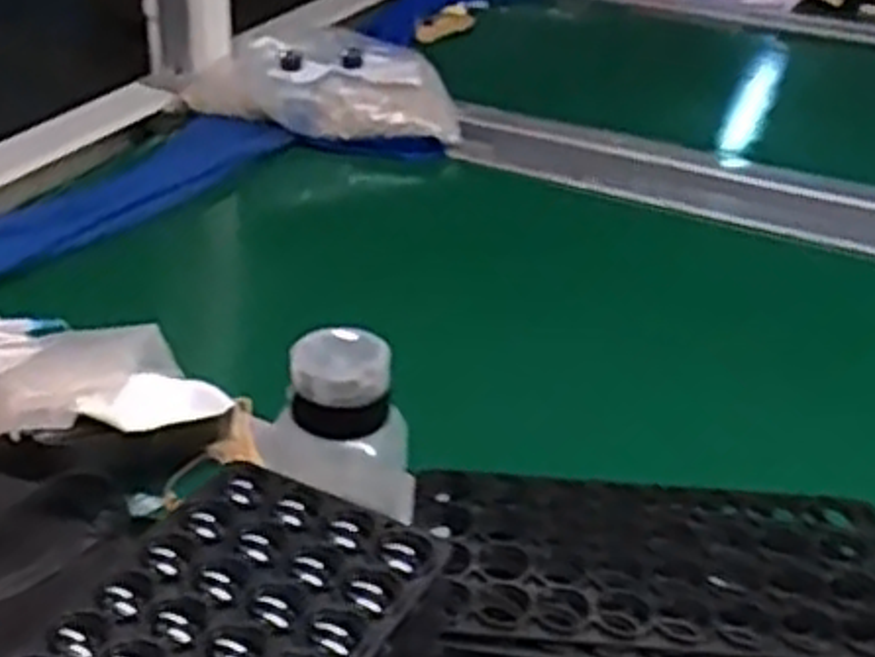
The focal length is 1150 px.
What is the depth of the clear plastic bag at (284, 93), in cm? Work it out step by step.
Endpoints: (146, 81), (444, 85)
Actual span ≈ 27.3 cm
Span in the image = √((444 - 146)² + (85 - 81)²) = 298 px
Distance = focal length × actual span / span in the image = 1150 × 27.3 / 298 = 105.4 cm
